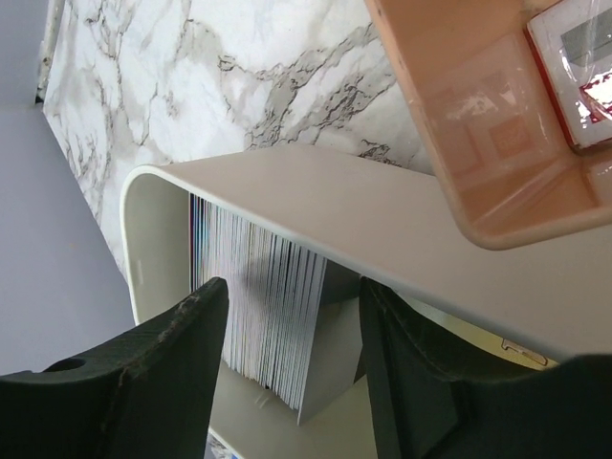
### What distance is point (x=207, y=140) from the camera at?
24.4 cm

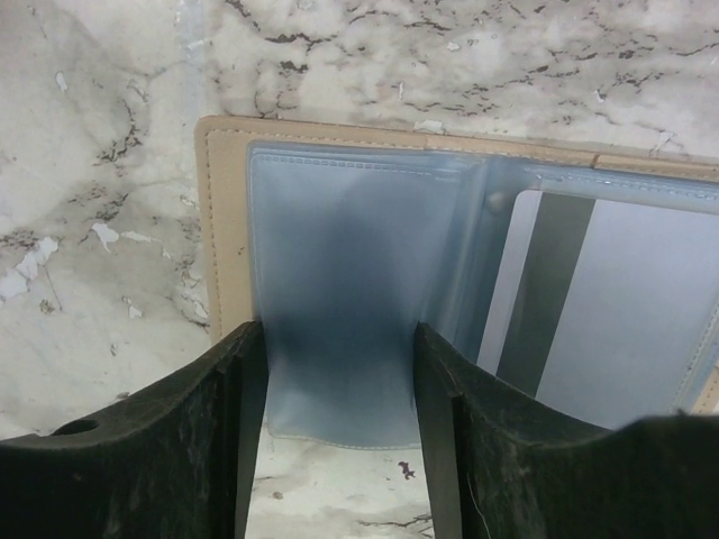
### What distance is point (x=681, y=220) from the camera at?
12.9 cm

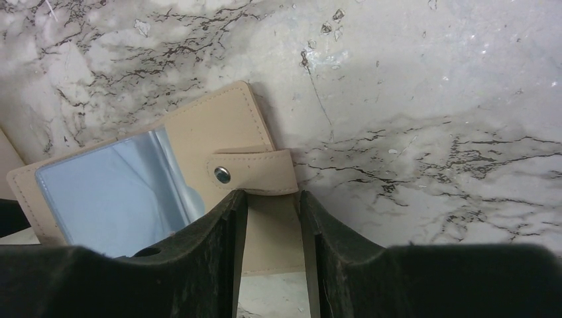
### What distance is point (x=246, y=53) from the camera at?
14.4 cm

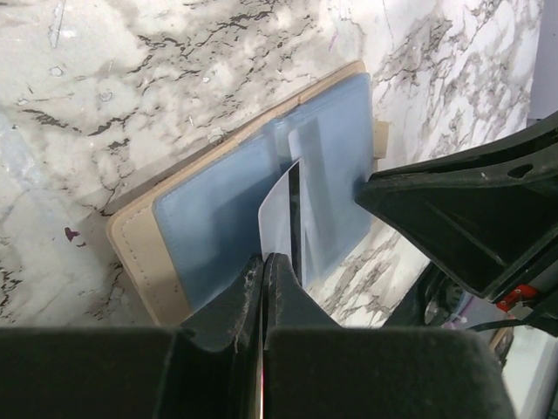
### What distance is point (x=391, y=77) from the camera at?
23.2 cm

